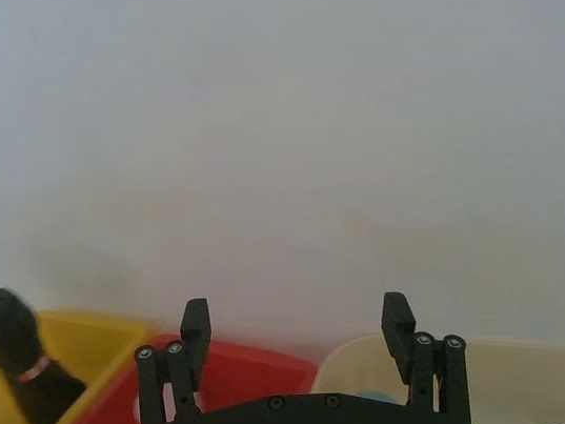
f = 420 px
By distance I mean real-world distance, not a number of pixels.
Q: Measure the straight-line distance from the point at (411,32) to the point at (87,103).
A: 26.5 cm
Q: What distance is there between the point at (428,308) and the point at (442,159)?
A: 12.9 cm
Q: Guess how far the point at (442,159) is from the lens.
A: 27.1 cm
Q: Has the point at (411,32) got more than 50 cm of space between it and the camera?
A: no
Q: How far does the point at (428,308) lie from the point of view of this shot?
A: 33.2 cm
